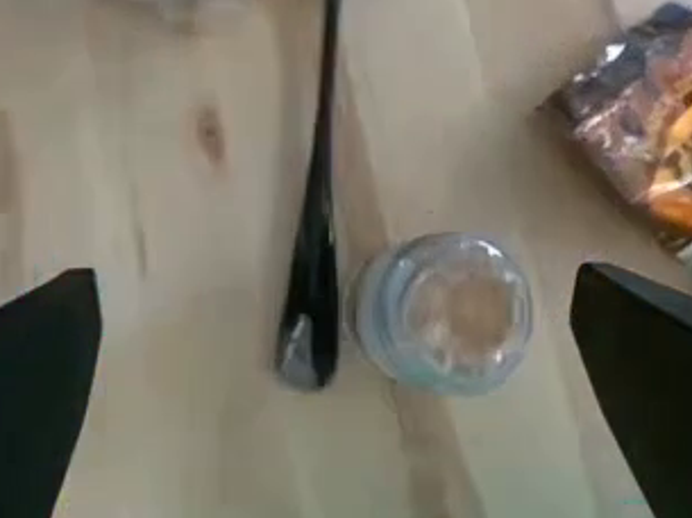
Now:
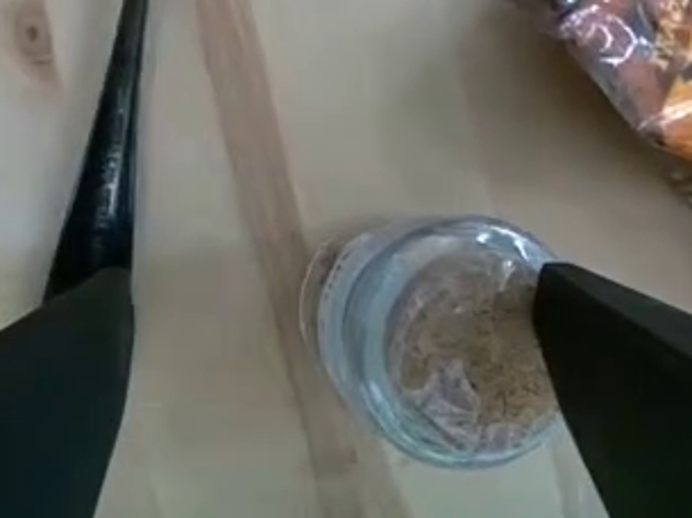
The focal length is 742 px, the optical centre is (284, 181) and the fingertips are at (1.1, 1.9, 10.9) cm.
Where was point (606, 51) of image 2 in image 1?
[607, 148]
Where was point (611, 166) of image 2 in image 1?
[614, 230]
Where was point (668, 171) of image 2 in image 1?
[655, 233]
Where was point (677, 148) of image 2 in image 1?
[660, 215]
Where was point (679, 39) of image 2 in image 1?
[660, 140]
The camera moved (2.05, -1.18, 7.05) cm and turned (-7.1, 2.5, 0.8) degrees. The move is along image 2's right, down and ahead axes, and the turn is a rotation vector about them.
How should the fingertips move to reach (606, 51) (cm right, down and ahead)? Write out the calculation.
Same point in image 1: (607, 148)
Lens distortion: small
With the camera's turn undone = (607, 148) rotated by (7.1, -2.5, -0.8) degrees = (572, 52)
Parallax in x = 572 - 606 = -34 px
Pixels from centre = 572 - 284 = 288 px
Depth = (focal length * move right - pixels from centre * move ahead) / parallax = (742 * 2.05 - 288 * 7.05) / (-34) = (1521.1 - 2030.4) / (-34) = -509.3 / (-34) = 15.0 cm
Right of the camera = (x - centre x) * depth / focal length = (606 - 284) * 15.0 / 742 = 6.5 cm
Down from the camera = (y - centre y) * depth / focal length = (51 - 181) * 15.0 / 742 = -2.6 cm
Offset = (right, down, depth) - fingertips = (6.5, -2.6, 15.0) - (1.1, 1.9, 10.9) = (5.4, -4.5, 4.1) cm
Between the fingers? no
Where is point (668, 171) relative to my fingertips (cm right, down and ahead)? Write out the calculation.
Same point in image 1: (655, 233)
Lens distortion: small
With the camera's turn undone = (655, 233) rotated by (7.1, -2.5, -0.8) degrees = (615, 136)
Parallax in x = 615 - 668 = -53 px
Pixels from centre = 615 - 284 = 331 px
Depth = (focal length * move right - pixels from centre * move ahead) / parallax = (742 * 2.05 - 331 * 7.05) / (-53) = (1521.1 - 2333.55) / (-53) = -812.45 / (-53) = 15.3 cm
Right of the camera = (x - centre x) * depth / focal length = (668 - 284) * 15.3 / 742 = 7.9 cm
Down from the camera = (y - centre y) * depth / focal length = (171 - 181) * 15.3 / 742 = -0.2 cm
Offset = (right, down, depth) - fingertips = (7.9, -0.2, 15.3) - (1.1, 1.9, 10.9) = (6.8, -2.1, 4.4) cm
Between the fingers? no
